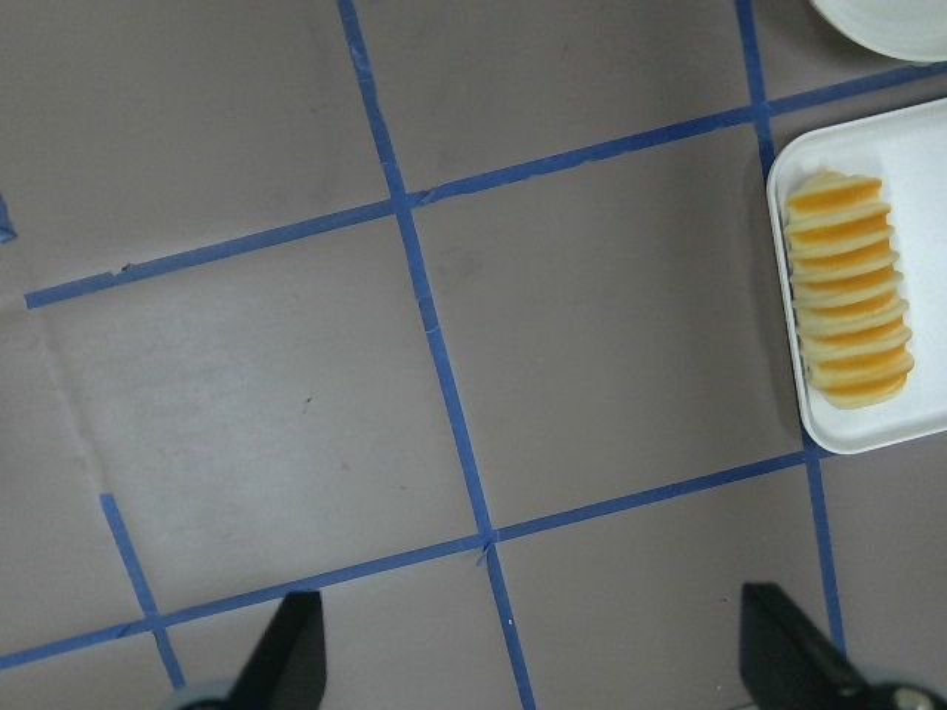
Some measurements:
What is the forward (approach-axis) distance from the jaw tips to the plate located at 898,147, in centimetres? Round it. 31 cm
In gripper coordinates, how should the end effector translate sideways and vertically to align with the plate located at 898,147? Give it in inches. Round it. right 10 in, up 6 in
